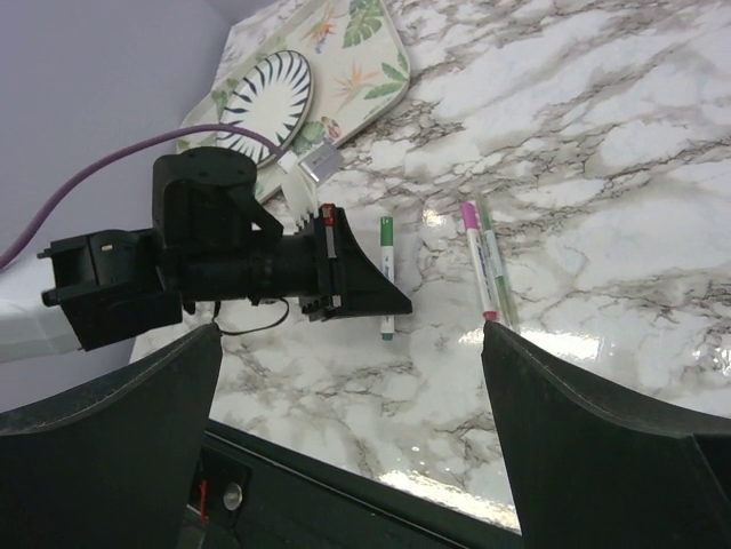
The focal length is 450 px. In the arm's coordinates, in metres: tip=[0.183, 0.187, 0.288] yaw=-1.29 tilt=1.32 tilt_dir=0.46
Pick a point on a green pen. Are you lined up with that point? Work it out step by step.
Green pen: pixel (500, 283)
Where the gripper would land, going straight down: (558, 407)
Gap right in the image: about -0.031 m
Gap up in the image: about 0.113 m
Image right, in the arm's axes = (cos(yaw), sin(yaw)) = (cos(-1.29), sin(-1.29)) = (0.277, -0.961)
Image up, in the arm's axes = (-sin(yaw), cos(yaw)) = (0.961, 0.277)
Move = gap right * image right + gap up * image up = -0.031 * (0.277, -0.961) + 0.113 * (0.961, 0.277) = (0.100, 0.061) m
New position = tip + move = (0.183, 0.187) + (0.100, 0.061) = (0.283, 0.248) m
Length of the move = sqrt(0.100^2 + 0.061^2) = 0.117 m
Lined up (within 0.02 m)? 0.117 >= 0.02, so no
